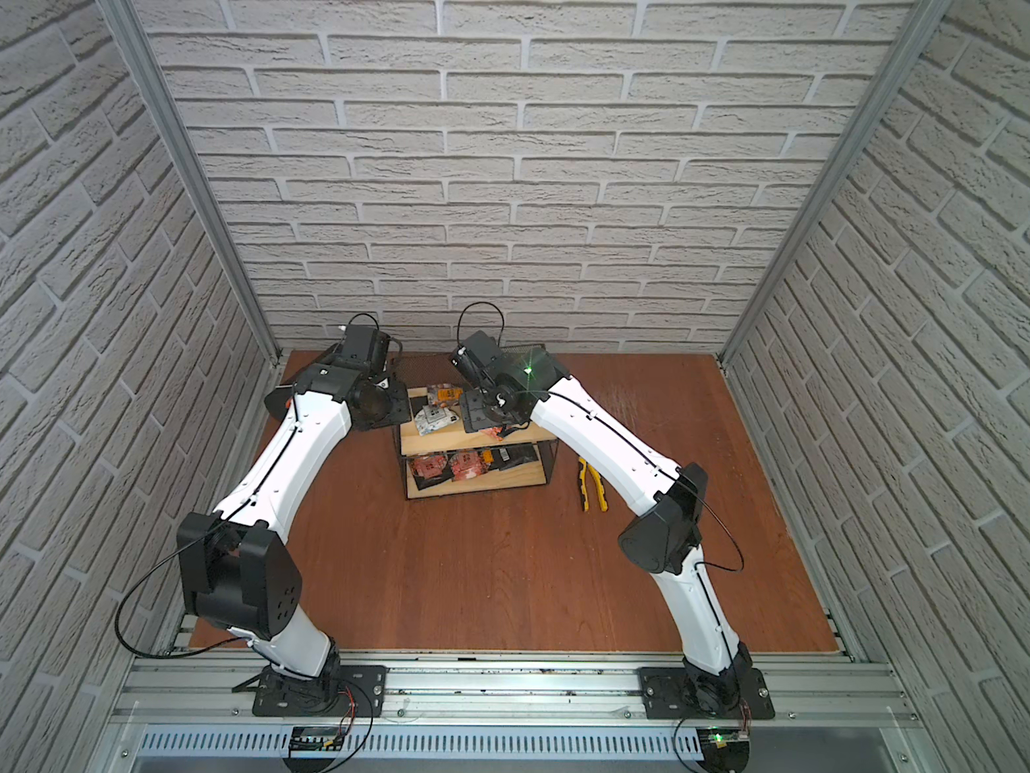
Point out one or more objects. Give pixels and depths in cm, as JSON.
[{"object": "red tea bag lower shelf", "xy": [427, 466], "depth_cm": 99.3}, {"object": "black tea bag lower shelf", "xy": [506, 456], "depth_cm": 100.9}, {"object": "aluminium mounting rail", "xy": [450, 700], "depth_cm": 75.6}]
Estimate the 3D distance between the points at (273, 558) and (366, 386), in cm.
24.3
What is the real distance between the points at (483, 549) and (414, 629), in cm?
18.5
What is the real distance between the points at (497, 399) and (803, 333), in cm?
76.9
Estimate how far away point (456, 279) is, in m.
1.105
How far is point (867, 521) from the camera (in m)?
0.822
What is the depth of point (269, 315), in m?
1.182
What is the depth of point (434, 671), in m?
0.784
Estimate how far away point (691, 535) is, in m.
0.591
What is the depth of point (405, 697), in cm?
76.0
